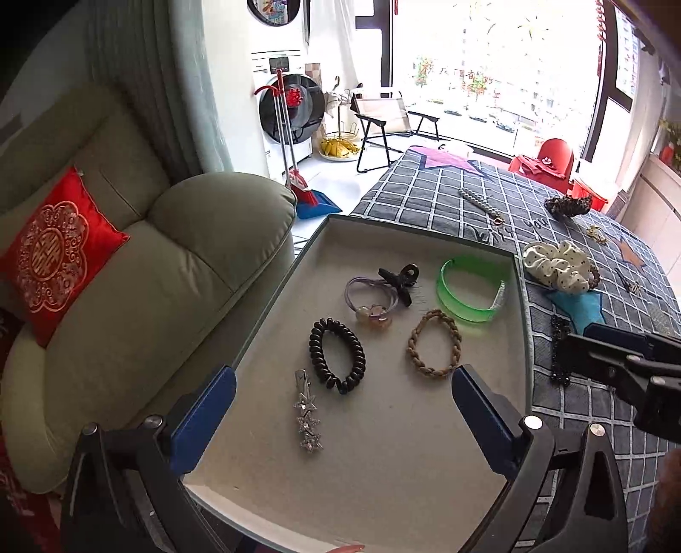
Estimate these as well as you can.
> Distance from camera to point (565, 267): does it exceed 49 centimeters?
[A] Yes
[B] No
B
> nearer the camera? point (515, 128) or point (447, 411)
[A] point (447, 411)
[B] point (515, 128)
A
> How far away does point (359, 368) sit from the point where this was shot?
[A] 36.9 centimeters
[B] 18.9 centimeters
B
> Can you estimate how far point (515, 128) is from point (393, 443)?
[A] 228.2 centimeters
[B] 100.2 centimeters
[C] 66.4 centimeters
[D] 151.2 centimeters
A
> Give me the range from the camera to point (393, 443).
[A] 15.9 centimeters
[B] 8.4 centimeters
A
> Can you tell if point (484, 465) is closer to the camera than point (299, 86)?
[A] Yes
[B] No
A
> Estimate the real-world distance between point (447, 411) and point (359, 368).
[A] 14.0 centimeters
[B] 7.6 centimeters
B
